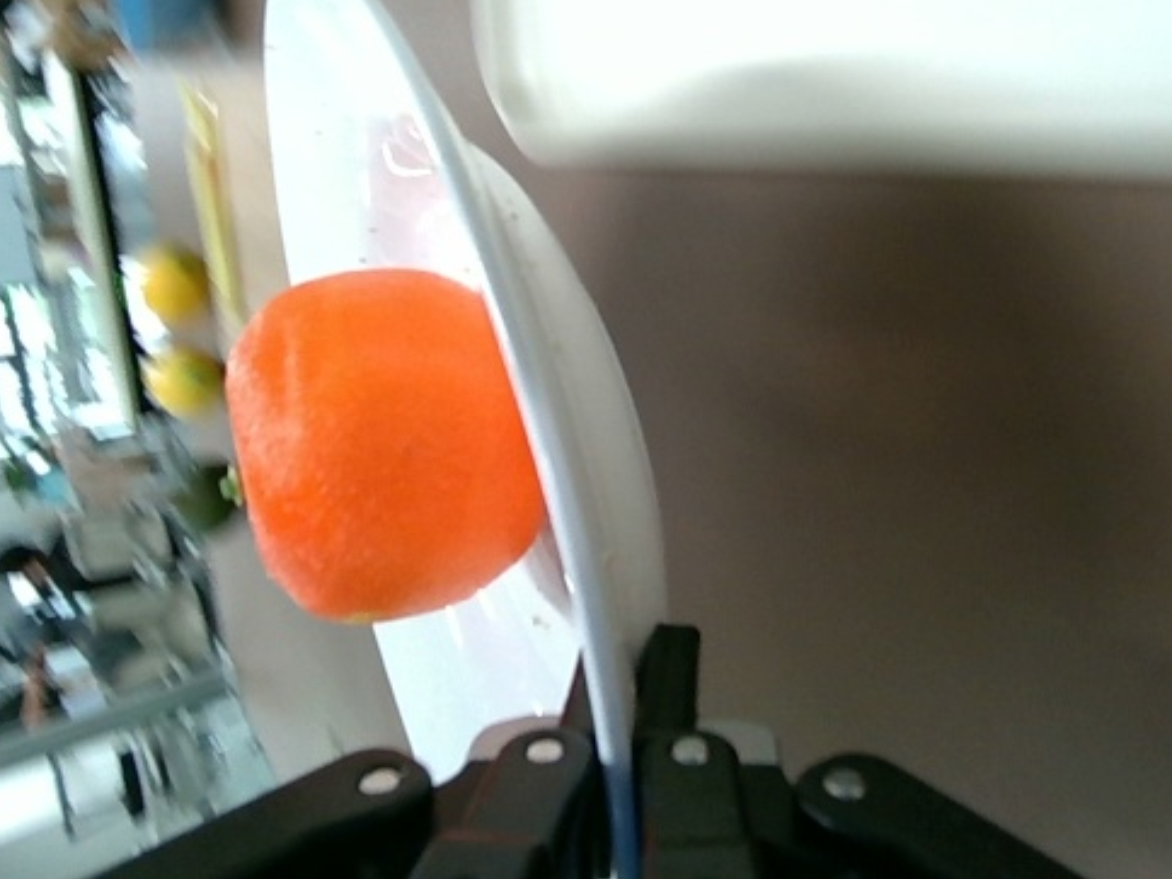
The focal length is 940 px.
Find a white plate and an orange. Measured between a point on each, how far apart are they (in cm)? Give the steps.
White plate: at (381, 182), depth: about 22.4 cm
Orange: at (388, 470), depth: about 16.1 cm
Gap in the image plane: about 6.5 cm
Depth gap = 22.4 - 16.1 = 6.3 cm
Distance = sqrt(gap in the image plane^2 + depth gap^2) = sqrt(6.5^2 + 6.3^2) = 9.1 cm
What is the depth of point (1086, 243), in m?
0.171
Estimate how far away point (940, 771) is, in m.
0.220
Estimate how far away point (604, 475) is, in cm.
14.5
